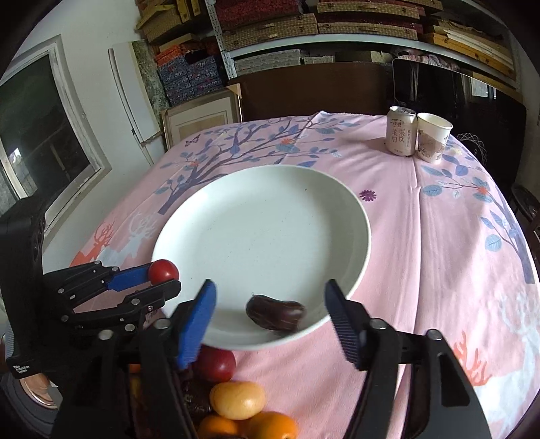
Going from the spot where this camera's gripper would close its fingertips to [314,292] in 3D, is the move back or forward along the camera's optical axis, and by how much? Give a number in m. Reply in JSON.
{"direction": "forward", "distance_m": 0.060}

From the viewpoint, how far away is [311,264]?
0.21 meters

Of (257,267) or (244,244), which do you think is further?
(244,244)

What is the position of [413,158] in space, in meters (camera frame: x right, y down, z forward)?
(0.276, -0.139, 0.317)

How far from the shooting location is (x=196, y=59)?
1.00 meters

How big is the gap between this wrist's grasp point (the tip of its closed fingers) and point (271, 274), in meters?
0.09

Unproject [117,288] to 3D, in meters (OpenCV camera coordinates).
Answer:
(-0.144, 0.054, 0.149)

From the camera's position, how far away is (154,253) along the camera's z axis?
231 mm

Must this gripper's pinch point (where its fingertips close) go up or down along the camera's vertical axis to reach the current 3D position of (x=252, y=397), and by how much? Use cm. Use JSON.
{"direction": "down", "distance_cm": 8.4}

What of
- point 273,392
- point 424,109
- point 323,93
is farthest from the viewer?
point 323,93

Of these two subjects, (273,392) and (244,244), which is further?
(244,244)

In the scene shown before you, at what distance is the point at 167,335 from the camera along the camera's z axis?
0.227ft

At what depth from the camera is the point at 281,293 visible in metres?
0.20

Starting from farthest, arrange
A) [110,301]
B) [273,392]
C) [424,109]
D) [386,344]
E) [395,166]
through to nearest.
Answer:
[424,109] > [395,166] > [110,301] > [273,392] > [386,344]

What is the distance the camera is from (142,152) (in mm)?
1216

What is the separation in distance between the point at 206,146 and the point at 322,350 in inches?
22.29

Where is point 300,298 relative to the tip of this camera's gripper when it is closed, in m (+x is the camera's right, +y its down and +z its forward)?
(0.027, 0.029, 0.061)

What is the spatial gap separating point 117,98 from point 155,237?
1.34 metres

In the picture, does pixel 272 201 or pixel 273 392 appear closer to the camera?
pixel 273 392

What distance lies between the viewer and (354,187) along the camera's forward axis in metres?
0.29

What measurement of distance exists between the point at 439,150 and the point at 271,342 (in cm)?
41.1

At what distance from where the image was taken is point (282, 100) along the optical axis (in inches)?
39.90

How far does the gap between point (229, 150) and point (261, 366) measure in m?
0.46

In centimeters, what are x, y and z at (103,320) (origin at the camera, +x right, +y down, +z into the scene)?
(-11.0, 6.0, 9.3)

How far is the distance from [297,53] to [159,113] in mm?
1082

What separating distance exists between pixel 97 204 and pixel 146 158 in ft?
1.66

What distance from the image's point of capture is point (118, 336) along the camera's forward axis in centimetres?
6.5
